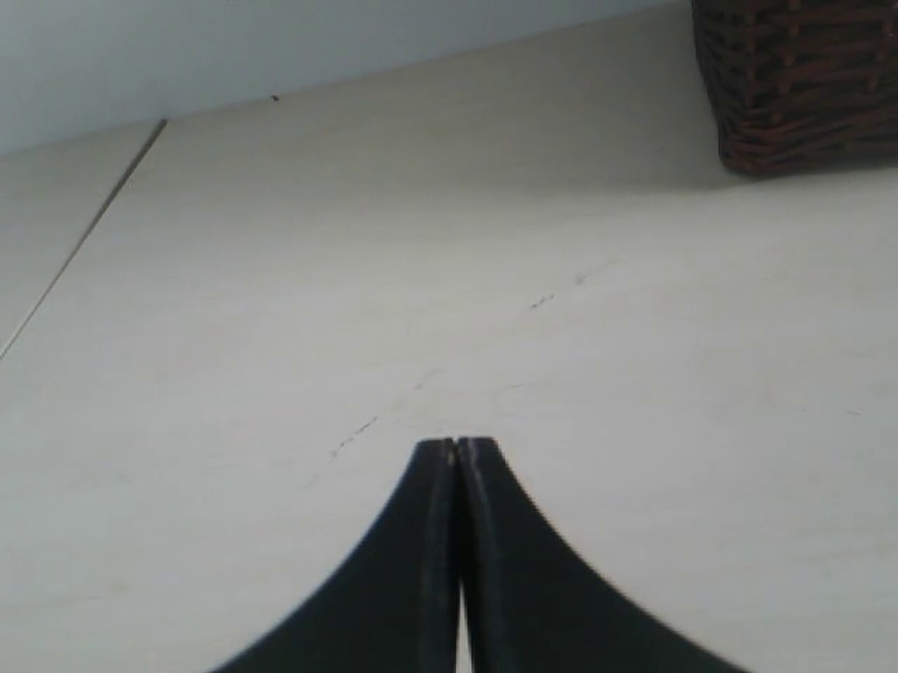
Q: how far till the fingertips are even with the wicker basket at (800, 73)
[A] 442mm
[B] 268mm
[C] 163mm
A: B
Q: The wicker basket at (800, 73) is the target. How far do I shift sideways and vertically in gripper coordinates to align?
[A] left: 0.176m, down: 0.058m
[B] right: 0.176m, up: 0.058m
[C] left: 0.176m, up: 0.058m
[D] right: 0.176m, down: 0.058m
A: B
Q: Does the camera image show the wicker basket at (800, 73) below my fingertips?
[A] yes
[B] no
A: B
